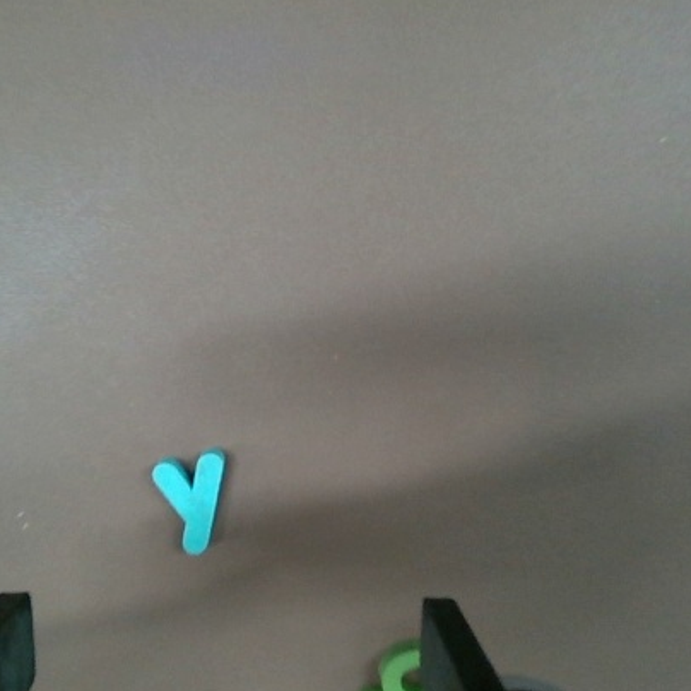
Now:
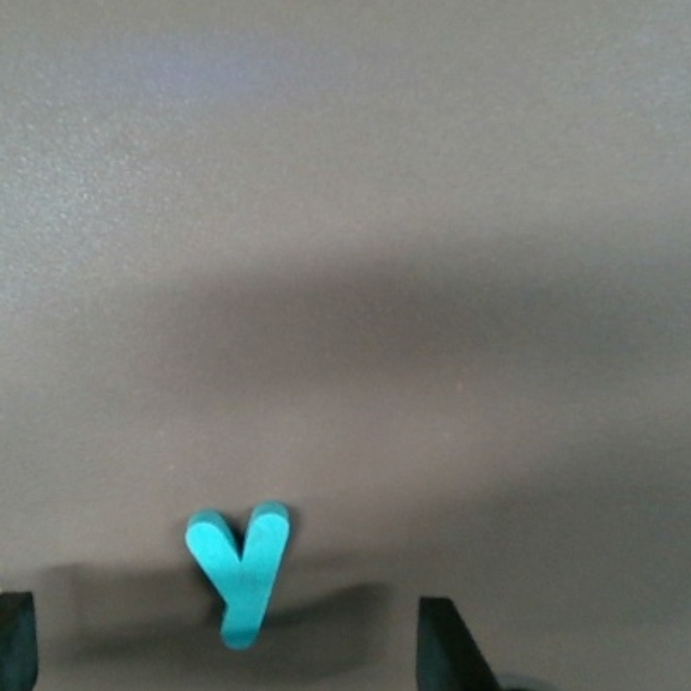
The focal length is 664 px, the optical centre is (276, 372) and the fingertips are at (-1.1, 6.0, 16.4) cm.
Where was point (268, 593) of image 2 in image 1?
[213, 513]
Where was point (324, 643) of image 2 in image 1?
[258, 550]
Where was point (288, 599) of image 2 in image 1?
[229, 519]
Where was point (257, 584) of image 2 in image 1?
[204, 506]
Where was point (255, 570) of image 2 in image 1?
[202, 496]
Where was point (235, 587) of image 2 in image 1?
[189, 510]
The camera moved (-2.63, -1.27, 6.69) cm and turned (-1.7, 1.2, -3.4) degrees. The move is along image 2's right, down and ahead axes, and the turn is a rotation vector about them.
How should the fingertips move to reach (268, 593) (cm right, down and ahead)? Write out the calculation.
Match in image 1: (213, 513)
Lens distortion: small
Corrected for the turn = (213, 513) rotated by (1.7, -1.2, 3.4) degrees = (192, 488)
Parallax in y = 488 − 593 = -105 px
Pixels from centre = 488 − 372 = 116 px
Depth = (focal length × move down − pixels from centre × move ahead) ÷ parallax = (664 × (-1.27) − 116 × 6.69) ÷ (-105) = (-843.28 − 776.04) ÷ (-105) = -1619.32 ÷ (-105) = 15.4 cm
Right of the camera = (x − centre x) × depth ÷ focal length = (268 − 276) × 15.4 ÷ 664 = -0.2 cm
Down from the camera = (y − centre y) × depth ÷ focal length = (593 − 372) × 15.4 ÷ 664 = 5.1 cm
From the fingertips = (right, down, depth) − fingertips = (-0.2, 5.1, 15.4) − (-1.1, 6.0, 16.4) = (0.9, -0.9, -1.0) cm
Would closing now pinch that exact spot? yes
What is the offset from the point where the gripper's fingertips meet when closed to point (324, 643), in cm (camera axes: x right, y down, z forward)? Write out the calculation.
Match in image 1: (258, 550)
Lens distortion: small
Corrected for the turn = (258, 550) rotated by (1.7, -1.2, 3.4) degrees = (234, 527)
Parallax in y = 527 − 643 = -116 px
Pixels from centre = 527 − 372 = 155 px
Depth = (focal length × move down − pixels from centre × move ahead) ÷ parallax = (664 × (-1.27) − 155 × 6.69) ÷ (-116) = (-843.28 − 1036.95) ÷ (-116) = -1880.23 ÷ (-116) = 16.2 cm
Right of the camera = (x − centre x) × depth ÷ focal length = (324 − 276) × 16.2 ÷ 664 = 1.2 cm
Down from the camera = (y − centre y) × depth ÷ focal length = (643 − 372) × 16.2 ÷ 664 = 6.6 cm
From the fingertips = (right, down, depth) − fingertips = (1.2, 6.6, 16.2) − (-1.1, 6.0, 16.4) = (2.3, 0.6, -0.2) cm
Would closing now pinch that exact spot? maybe
